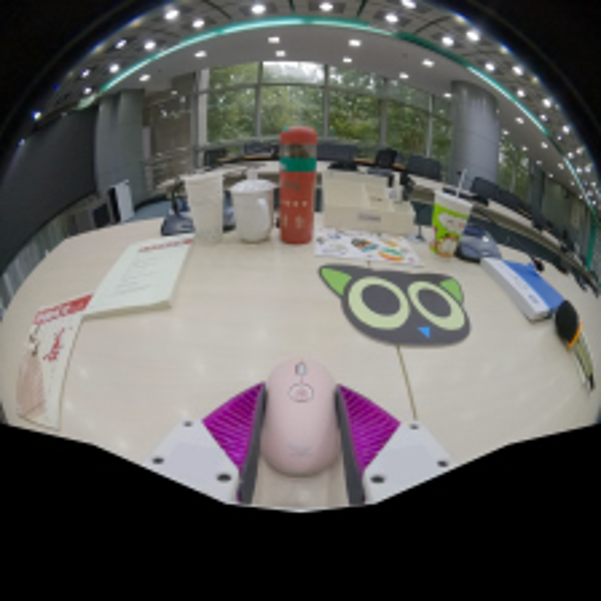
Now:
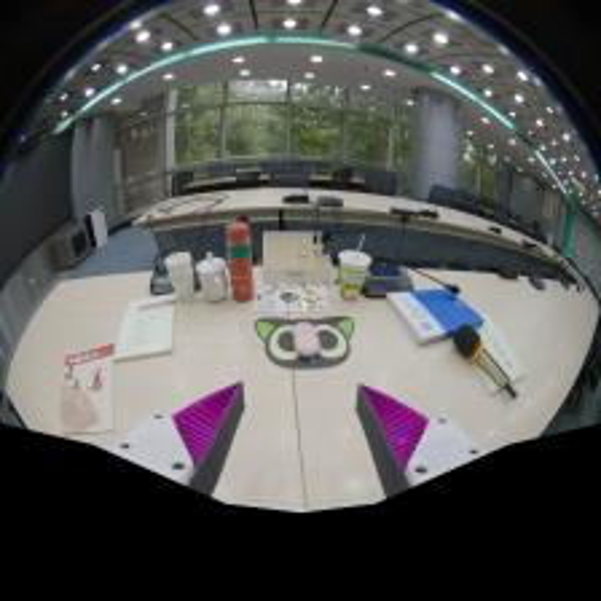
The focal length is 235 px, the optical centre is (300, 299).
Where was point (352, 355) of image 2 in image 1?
[473, 328]
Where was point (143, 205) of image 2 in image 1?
[173, 178]
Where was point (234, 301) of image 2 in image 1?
[283, 243]
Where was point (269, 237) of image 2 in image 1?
[331, 175]
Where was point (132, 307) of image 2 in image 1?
[132, 249]
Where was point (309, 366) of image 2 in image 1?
[421, 340]
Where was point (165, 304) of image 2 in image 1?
[176, 244]
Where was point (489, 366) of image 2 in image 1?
[583, 353]
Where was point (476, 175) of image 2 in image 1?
[510, 178]
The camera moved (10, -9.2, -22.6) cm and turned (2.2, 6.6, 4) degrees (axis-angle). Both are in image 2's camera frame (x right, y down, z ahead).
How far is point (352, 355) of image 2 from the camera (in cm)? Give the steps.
Match in image 1: (473, 328)
Lens distortion: too large to triangulate
Depth ≈ 52.0 cm
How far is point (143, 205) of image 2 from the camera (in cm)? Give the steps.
Match in image 1: (173, 178)
Lens distortion: too large to triangulate
Depth ≈ 418.7 cm
